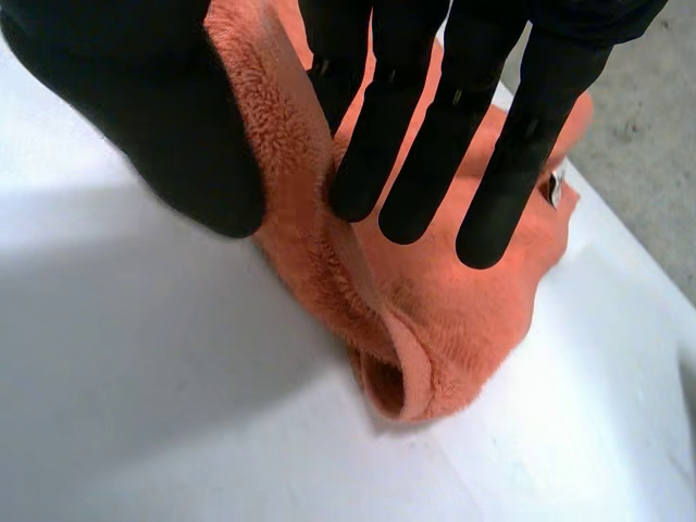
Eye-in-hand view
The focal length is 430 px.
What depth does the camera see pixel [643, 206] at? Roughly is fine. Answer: The camera is 53 cm from pixel [643, 206].
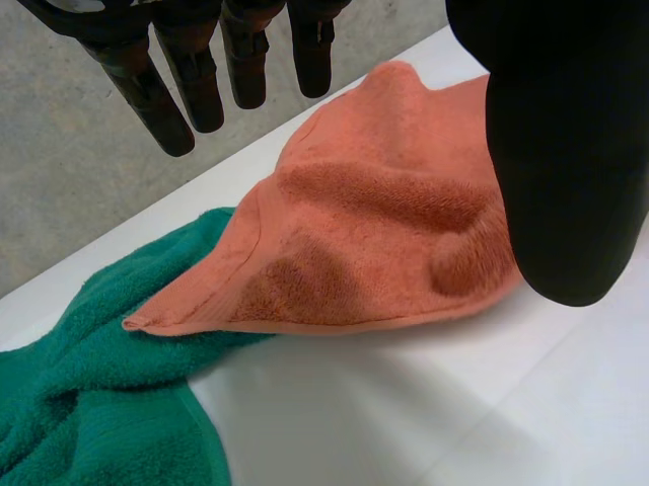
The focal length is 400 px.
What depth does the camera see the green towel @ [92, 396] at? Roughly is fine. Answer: The camera is 23 cm from the green towel @ [92, 396].
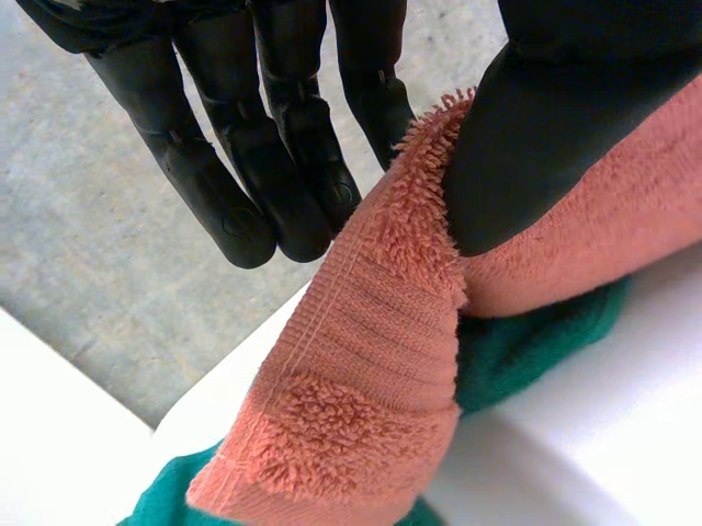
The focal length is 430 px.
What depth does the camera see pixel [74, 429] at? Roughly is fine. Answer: The camera is 49 cm from pixel [74, 429].
